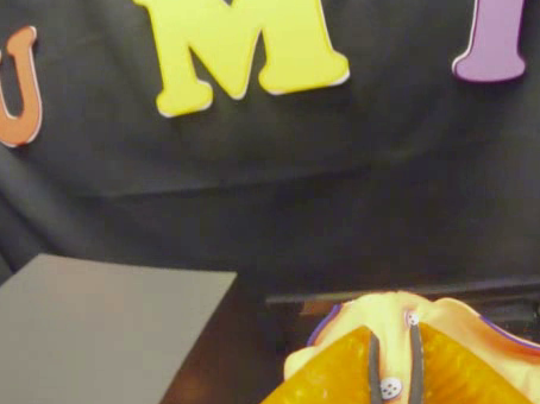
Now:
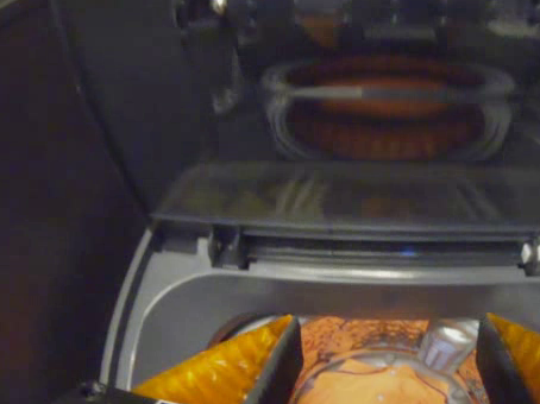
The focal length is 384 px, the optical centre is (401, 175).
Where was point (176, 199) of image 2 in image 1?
hidden
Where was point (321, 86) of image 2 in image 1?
hidden
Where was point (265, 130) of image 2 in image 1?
hidden
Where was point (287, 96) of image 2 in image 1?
hidden
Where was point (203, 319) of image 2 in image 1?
out of view
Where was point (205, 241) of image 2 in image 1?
out of view
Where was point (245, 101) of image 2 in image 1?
hidden
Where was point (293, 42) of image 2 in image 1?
hidden
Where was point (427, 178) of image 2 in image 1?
hidden
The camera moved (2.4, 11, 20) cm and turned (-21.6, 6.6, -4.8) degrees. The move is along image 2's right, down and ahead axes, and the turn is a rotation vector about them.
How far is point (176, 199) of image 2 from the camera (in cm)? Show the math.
Same point in image 1: hidden, so can't triangulate
Estimated depth ~ 25.6 cm
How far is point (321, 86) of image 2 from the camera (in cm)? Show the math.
Same point in image 1: hidden, so can't triangulate
Estimated depth ~ 19.3 cm
